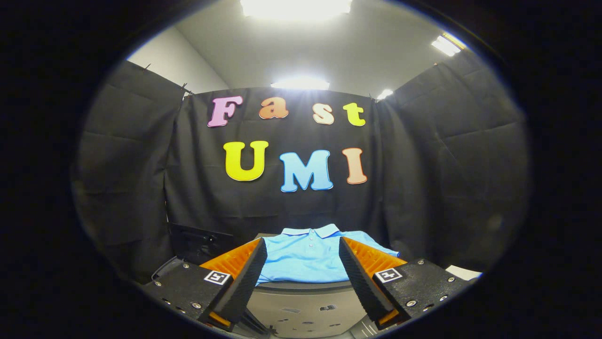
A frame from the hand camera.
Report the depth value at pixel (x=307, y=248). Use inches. 13.4
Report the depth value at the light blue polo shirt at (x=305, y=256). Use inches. 11.9
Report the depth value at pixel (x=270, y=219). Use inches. 37.6
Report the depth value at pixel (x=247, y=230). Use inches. 35.9
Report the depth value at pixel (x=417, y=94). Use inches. 27.3
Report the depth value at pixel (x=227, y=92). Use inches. 39.6
